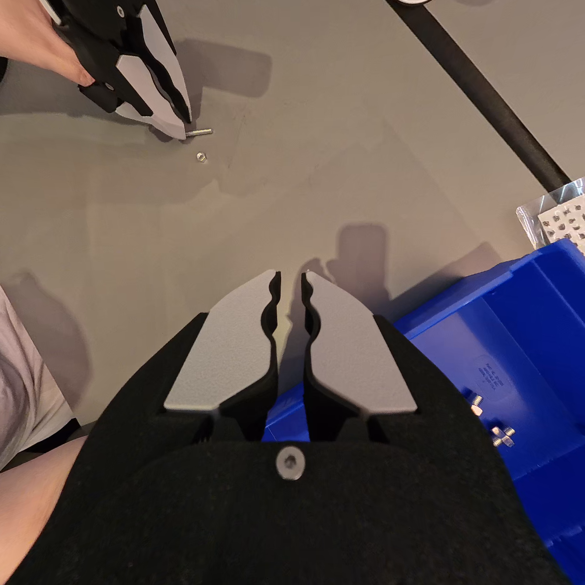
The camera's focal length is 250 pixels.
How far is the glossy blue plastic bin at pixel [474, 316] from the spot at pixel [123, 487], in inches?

It's about 11.4 inches.

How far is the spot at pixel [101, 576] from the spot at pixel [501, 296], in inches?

It's about 11.1 inches.

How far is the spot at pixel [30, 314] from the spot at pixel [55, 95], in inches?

It's about 11.4 inches.

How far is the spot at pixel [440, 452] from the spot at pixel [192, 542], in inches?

It's about 2.0 inches.

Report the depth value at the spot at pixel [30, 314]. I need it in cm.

I'd estimate 32.5 centimeters.

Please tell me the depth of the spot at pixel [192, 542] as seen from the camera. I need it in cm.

It's roughly 3.9 centimeters from the lens.

